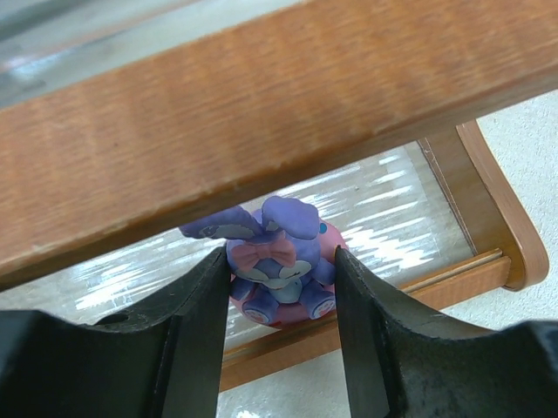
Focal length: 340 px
Prompt: Which would the camera see as farther away: the spot at pixel (293, 281) or the spot at pixel (268, 395)?
Response: The spot at pixel (268, 395).

Prompt: Which one's further back, the spot at pixel (124, 98) or the spot at pixel (333, 195)?
Response: The spot at pixel (333, 195).

Prompt: Next, the distance between the spot at pixel (333, 195) and the spot at pixel (293, 281).
Response: Approximately 7.5 cm.

Prompt: What's the camera depth reading for the spot at pixel (337, 339)?
Response: Approximately 15.8 cm.

Prompt: Can you tell if the spot at pixel (242, 343) is closer to the camera than the spot at pixel (109, 379)?
Response: No.

Prompt: How far are the spot at pixel (124, 98) and the spot at pixel (242, 343) from each other?
Response: Approximately 14.4 cm.

Prompt: The spot at pixel (268, 395) to the spot at pixel (109, 379), how far?
Response: Approximately 14.3 cm.

